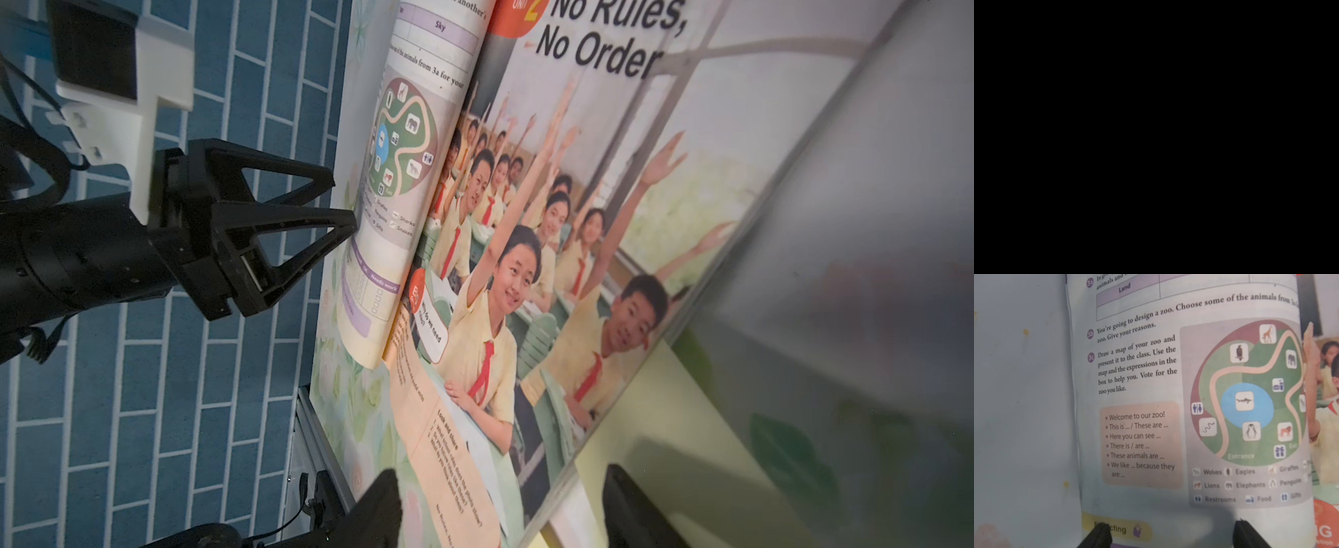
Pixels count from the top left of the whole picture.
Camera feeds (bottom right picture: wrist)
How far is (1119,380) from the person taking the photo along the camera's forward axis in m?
0.12

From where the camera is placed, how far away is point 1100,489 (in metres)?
0.13

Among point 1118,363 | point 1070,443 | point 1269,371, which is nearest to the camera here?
point 1269,371

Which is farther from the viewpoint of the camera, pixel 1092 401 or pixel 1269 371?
pixel 1092 401

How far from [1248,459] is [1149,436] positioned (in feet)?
0.17

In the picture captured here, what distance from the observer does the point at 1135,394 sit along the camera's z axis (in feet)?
0.36

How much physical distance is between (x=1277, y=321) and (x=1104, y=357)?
0.318 feet

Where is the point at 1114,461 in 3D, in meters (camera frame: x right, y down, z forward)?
(-0.025, 0.029, 0.121)

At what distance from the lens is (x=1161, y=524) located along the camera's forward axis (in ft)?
0.36

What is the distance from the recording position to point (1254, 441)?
0.09m

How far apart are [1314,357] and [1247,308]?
5.7 centimetres

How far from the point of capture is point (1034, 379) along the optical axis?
0.524ft

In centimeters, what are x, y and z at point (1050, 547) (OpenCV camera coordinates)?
(-7.9, 9.7, 15.7)

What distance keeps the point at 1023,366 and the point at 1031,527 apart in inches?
4.57

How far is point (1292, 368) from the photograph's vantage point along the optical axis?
0.09 metres

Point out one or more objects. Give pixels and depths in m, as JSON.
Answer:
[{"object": "book", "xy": [1201, 378], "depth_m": 0.096}]

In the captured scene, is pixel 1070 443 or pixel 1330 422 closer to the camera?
pixel 1330 422

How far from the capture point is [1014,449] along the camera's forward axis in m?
0.16
